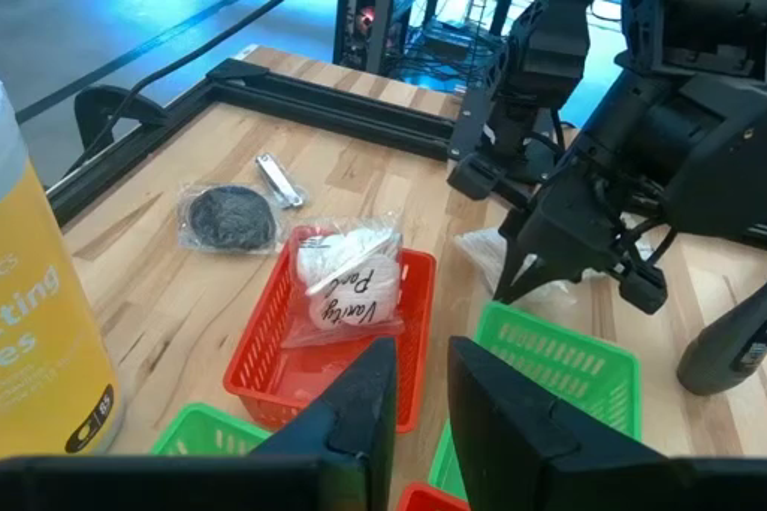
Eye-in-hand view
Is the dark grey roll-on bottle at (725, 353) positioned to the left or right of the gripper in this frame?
right
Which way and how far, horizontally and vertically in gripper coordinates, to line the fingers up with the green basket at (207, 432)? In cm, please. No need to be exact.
11cm to the left / 12cm down
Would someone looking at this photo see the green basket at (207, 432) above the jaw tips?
no
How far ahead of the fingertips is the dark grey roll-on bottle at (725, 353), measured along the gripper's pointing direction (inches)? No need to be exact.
roughly 9in
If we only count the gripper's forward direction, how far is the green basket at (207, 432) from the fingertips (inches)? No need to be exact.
roughly 5in
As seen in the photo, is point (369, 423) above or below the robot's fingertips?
below
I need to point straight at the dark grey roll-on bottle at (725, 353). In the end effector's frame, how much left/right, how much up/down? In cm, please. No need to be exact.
24cm to the right / 12cm down
